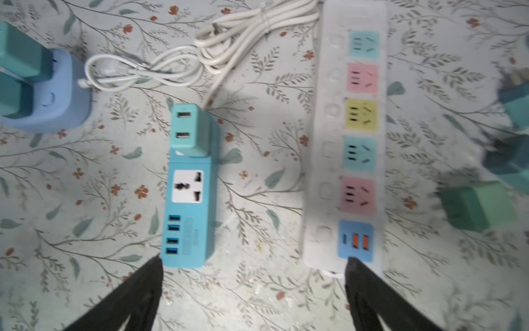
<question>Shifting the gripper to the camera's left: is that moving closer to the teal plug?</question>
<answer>yes</answer>
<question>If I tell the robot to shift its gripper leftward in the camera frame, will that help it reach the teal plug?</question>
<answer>yes</answer>
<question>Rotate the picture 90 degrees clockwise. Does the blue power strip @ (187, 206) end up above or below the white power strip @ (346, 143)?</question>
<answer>above</answer>
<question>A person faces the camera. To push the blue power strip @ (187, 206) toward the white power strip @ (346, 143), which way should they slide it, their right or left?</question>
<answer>left</answer>
